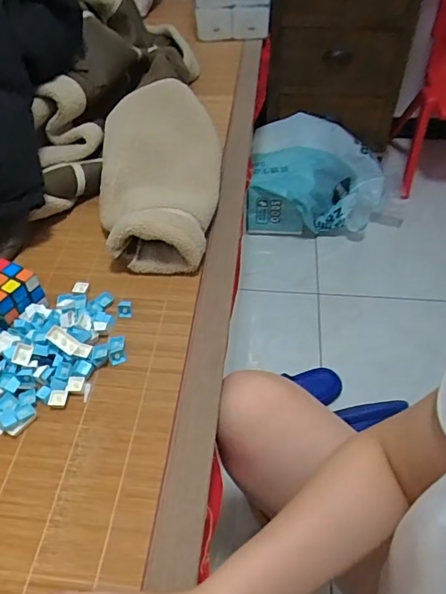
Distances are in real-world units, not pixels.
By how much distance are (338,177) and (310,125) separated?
0.182 meters

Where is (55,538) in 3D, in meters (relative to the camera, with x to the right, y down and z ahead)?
(-0.153, 0.221, 0.428)

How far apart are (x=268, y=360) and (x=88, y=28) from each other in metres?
0.763

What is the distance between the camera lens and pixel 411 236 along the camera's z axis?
4.674 ft

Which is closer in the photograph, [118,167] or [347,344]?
[118,167]

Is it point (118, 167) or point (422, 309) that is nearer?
point (118, 167)

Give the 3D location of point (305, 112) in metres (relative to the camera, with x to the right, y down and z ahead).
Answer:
(0.254, -0.569, 1.442)

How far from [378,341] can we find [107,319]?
765 mm

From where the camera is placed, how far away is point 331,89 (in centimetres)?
138.4

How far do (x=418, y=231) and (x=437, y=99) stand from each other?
399mm

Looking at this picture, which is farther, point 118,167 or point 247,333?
point 247,333

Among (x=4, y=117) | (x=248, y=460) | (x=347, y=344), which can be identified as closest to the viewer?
(x=248, y=460)

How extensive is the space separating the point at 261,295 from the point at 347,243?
332mm

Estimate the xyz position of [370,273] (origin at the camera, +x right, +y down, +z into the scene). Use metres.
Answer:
(0.413, -0.065, 1.315)

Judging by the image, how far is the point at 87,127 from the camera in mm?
765

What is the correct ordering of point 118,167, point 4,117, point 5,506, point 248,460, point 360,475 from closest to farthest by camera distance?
1. point 360,475
2. point 5,506
3. point 248,460
4. point 4,117
5. point 118,167

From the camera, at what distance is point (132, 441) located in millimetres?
488

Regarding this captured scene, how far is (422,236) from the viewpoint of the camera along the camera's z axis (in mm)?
1426

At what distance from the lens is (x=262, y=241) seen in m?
1.415

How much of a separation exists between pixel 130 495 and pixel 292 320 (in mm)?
808

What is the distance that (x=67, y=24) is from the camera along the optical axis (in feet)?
2.609

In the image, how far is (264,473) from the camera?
20.00 inches

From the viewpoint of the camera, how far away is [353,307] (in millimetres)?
1236
